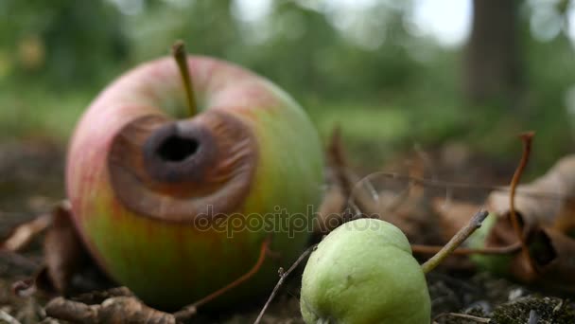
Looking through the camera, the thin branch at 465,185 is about 0.236 m away.
